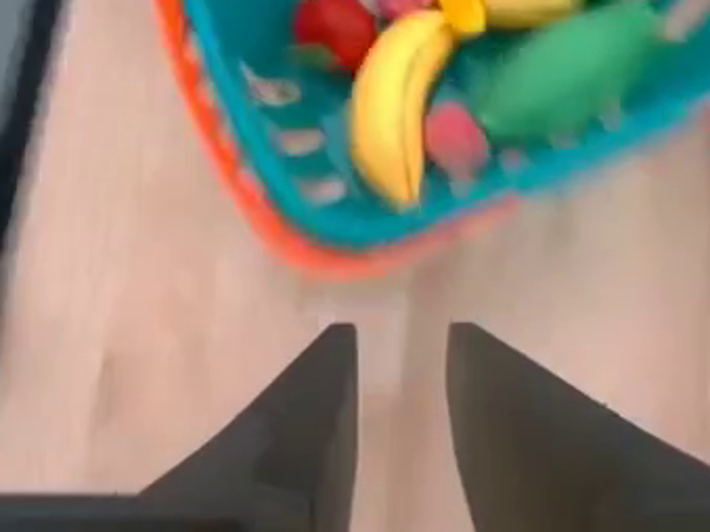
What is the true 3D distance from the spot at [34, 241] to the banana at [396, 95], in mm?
190 millimetres.
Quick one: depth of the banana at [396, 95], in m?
0.296 metres.
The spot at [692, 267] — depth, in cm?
31.6 centimetres.
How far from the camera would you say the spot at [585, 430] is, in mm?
70 millimetres.
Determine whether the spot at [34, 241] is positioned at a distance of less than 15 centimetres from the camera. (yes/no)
No.
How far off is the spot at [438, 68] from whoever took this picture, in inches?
12.3 inches.
